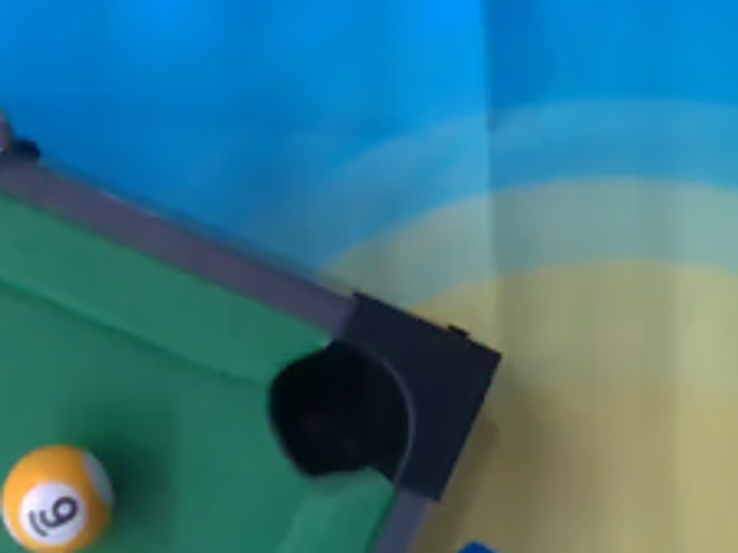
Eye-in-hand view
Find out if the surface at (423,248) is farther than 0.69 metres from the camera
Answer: no
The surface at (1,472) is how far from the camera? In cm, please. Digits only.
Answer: 37.3
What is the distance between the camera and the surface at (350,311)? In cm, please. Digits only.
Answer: 35.6
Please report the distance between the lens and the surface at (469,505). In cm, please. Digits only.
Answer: 43.0
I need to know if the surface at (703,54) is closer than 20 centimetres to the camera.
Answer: no
